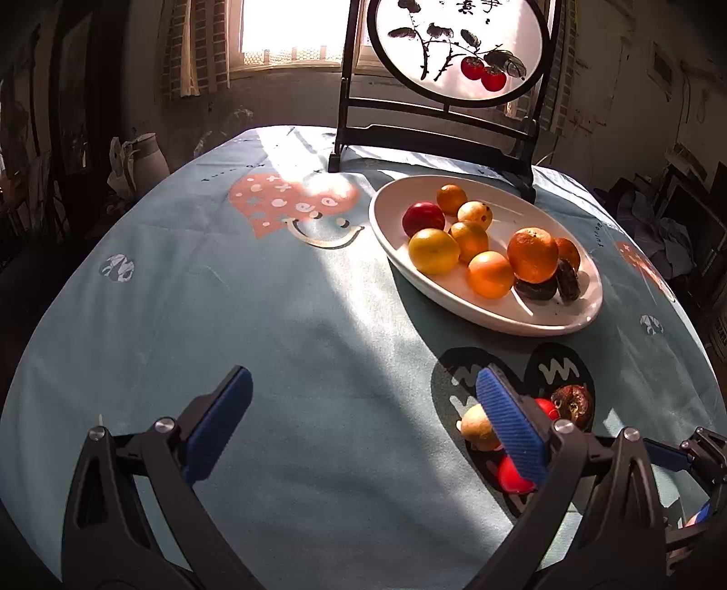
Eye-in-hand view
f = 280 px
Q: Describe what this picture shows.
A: A gripper with blue pads reaches over a sunlit table where a plate of fruit and some small food-like items sit in front of a round painted panel on a stand.
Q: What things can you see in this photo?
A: A table with a blue cloth, a white plate of fruit, a round decorative screen on a dark stand, a few small items on the cloth, a pitcher, a curtain and a window, plus gripper fingers.
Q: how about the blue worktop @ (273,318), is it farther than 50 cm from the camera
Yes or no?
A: no
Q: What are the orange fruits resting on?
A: They are on the white plate on the table.
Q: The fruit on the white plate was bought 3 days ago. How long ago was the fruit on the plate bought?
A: 3 days ago
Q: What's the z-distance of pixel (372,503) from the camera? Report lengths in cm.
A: About 11.1 cm.
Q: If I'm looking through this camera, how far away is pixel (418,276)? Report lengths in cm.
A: I'd estimate 18.4 cm.
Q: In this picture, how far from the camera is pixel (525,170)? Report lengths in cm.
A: It's 41.9 cm away.
